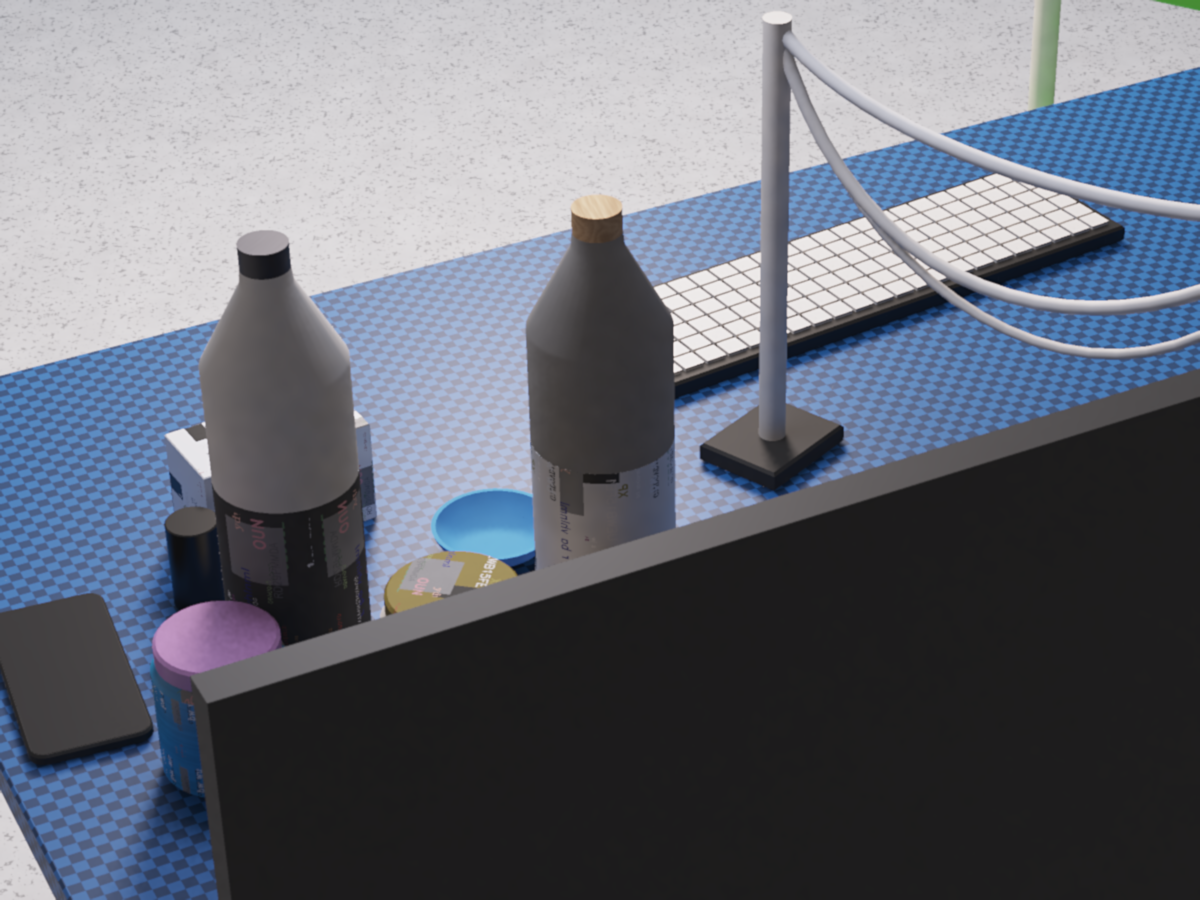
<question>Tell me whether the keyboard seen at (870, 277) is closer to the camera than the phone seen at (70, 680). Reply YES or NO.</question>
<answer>NO</answer>
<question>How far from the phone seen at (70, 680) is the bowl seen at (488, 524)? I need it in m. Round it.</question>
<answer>~0.3 m</answer>
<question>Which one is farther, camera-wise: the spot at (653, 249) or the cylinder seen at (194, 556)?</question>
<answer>the spot at (653, 249)</answer>
